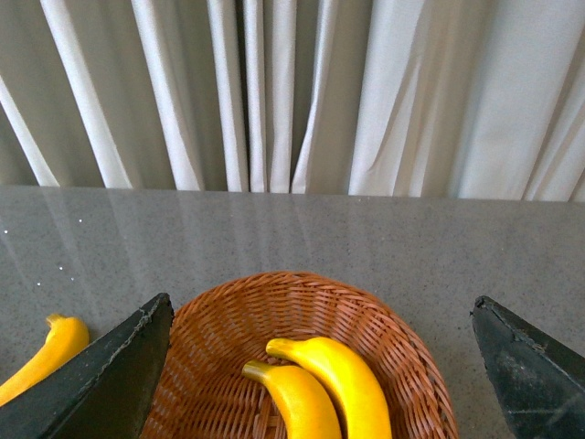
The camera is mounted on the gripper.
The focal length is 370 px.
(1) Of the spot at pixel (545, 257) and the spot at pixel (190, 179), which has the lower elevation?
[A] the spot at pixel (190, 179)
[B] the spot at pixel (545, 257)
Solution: B
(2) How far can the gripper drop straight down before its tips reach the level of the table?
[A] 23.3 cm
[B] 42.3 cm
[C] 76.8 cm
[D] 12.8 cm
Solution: A
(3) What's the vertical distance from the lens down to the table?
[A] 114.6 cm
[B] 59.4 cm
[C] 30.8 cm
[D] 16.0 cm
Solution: C
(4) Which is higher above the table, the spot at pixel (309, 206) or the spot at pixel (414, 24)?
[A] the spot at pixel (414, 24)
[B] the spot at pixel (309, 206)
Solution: A
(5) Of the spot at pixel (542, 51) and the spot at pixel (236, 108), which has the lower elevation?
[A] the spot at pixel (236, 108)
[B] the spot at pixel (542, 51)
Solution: A
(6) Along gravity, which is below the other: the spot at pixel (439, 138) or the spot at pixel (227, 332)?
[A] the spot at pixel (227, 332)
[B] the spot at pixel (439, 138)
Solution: A
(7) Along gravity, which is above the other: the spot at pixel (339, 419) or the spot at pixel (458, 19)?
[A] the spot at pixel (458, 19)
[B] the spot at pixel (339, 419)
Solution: A
